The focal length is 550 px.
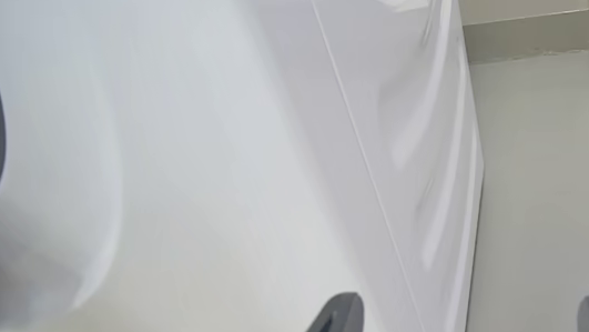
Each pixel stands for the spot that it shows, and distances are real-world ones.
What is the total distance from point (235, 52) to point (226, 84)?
0.013 metres

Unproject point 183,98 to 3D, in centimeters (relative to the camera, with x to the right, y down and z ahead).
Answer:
(-3.6, -2.3, 20.8)

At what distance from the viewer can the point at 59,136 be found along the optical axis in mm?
264

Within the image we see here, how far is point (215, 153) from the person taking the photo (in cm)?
21.9

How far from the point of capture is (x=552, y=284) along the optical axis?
45.2 centimetres

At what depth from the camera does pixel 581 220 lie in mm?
496

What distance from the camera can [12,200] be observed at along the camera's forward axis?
12.34 inches

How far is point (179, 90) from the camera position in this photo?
207 mm

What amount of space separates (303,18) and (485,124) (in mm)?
520

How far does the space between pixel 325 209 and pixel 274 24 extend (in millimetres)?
71

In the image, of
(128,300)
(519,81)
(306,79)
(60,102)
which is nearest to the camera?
(306,79)

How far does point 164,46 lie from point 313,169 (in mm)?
63

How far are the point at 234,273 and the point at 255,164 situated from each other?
0.071m

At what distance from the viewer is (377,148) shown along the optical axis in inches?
10.77

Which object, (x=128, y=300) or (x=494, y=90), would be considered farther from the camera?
(x=494, y=90)

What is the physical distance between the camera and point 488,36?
2.504ft

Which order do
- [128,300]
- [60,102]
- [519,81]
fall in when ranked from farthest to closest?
[519,81] > [128,300] > [60,102]

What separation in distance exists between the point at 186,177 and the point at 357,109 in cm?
7.7

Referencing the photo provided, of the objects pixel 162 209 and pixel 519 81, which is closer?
pixel 162 209

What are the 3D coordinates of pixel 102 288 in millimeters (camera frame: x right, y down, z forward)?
(-93, 62, 305)

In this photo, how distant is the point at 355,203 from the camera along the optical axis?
0.241 meters

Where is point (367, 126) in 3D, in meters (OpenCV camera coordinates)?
(0.035, -0.019, 0.264)
